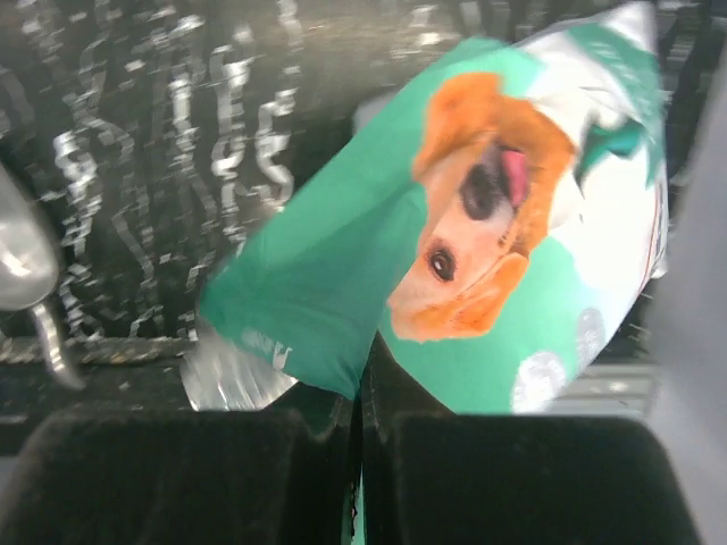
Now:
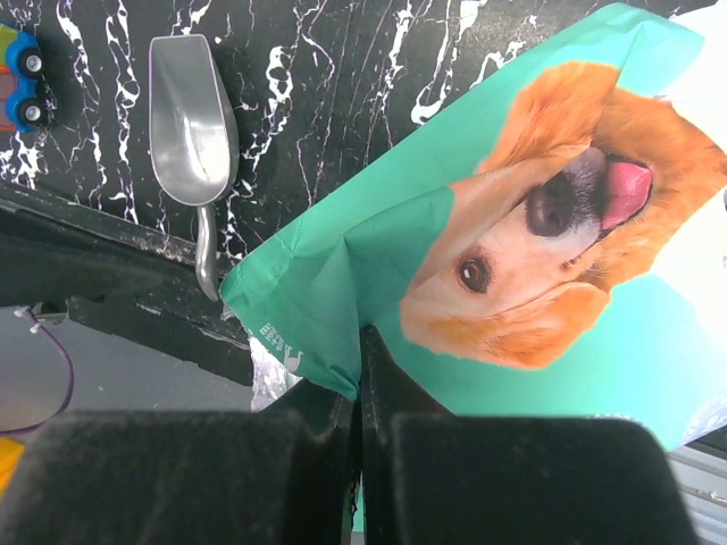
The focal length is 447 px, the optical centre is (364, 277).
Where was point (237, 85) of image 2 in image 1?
[37, 176]
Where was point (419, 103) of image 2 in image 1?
[216, 158]
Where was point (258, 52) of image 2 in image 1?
[45, 142]
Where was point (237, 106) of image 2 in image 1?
[39, 197]
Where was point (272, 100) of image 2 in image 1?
[74, 185]
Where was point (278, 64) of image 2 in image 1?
[74, 148]
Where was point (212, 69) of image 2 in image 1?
[2, 167]
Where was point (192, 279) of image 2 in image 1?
[48, 375]
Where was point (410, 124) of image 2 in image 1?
[215, 177]
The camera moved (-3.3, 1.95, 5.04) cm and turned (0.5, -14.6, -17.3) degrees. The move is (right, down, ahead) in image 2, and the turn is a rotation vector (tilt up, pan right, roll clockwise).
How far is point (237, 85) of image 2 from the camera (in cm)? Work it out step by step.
Match in image 1: (37, 176)
Lens distortion: small
With the camera's turn undone = (37, 176) rotated by (-0.5, 14.6, 17.3) degrees = (223, 127)
Shift in y = 127 - 85 = 42 px
Pixels from centre = 127 - 277 = -150 px
Depth = (focal length * move down - pixels from centre * move ahead) / shift = (447 * 1.95 - (-150) * 5.04) / 42 = (871.65 - (-756)) / 42 = 1627.65 / 42 = 38.8 cm
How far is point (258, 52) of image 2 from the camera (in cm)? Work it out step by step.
Match in image 1: (45, 142)
Lens distortion: small
With the camera's turn undone = (45, 142) rotated by (-0.5, 14.6, 17.3) degrees = (237, 100)
Shift in y = 100 - 52 = 48 px
Pixels from centre = 100 - 277 = -177 px
Depth = (focal length * move down - pixels from centre * move ahead) / shift = (447 * 1.95 - (-177) * 5.04) / 48 = (871.65 - (-892.08)) / 48 = 1763.73 / 48 = 36.7 cm
